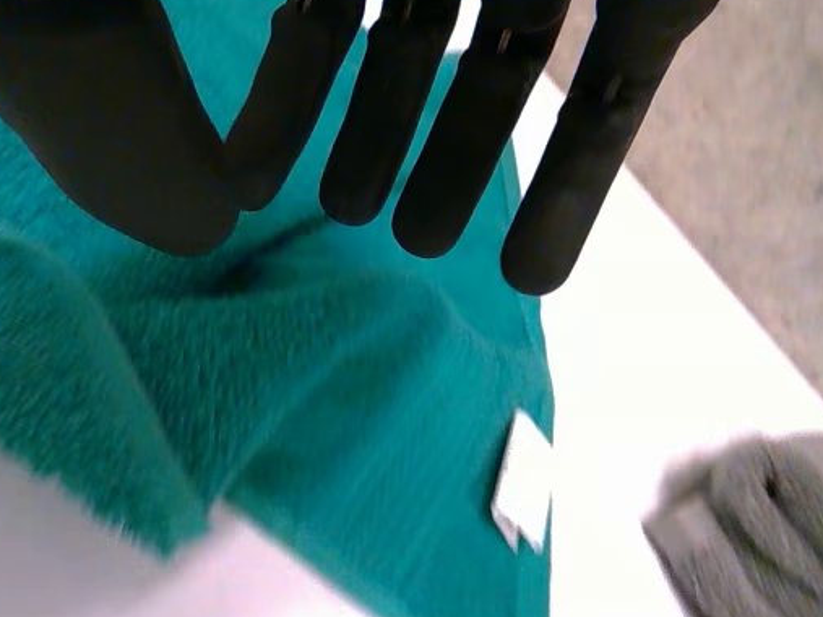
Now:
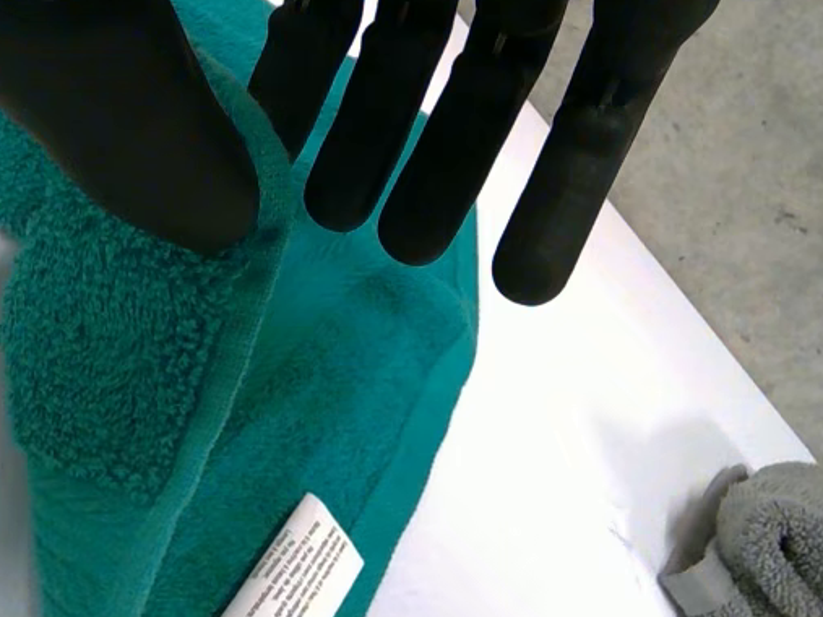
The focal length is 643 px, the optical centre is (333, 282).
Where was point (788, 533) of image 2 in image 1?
[774, 477]
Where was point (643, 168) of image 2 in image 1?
[673, 147]
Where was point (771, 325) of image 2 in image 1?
[814, 308]
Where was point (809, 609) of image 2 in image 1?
[794, 551]
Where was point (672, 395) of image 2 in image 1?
[689, 365]
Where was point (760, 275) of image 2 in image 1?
[800, 255]
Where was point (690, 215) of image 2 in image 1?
[724, 194]
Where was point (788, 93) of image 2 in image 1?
[822, 62]
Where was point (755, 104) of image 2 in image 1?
[788, 76]
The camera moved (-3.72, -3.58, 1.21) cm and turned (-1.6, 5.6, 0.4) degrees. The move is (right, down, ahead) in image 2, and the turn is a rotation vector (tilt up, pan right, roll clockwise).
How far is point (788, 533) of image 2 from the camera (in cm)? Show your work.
Match in image 1: (774, 477)
Lens distortion: small
Corrected for the turn = (774, 477) rotated by (1.6, -5.6, -0.4) degrees = (685, 444)
Parallax in x = 685 - 788 = -103 px
Pixels from centre = 685 - 333 = 352 px
Depth = (focal length × move right - pixels from centre × move ahead) / parallax = (643 × (-3.72) - 352 × 1.21) / (-103) = (-2391.96 - 425.92) / (-103) = -2817.88 / (-103) = 27.4 cm
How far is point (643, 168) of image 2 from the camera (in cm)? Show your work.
Match in image 1: (673, 147)
Lens distortion: small
Corrected for the turn = (673, 147) rotated by (1.6, -5.6, -0.4) degrees = (597, 133)
Parallax in x = 597 - 643 = -46 px
Pixels from centre = 597 - 333 = 264 px
Depth = (focal length × move right - pixels from centre × move ahead) / parallax = (643 × (-3.72) - 264 × 1.21) / (-46) = (-2391.96 - 319.44) / (-46) = -2711.4 / (-46) = 58.9 cm
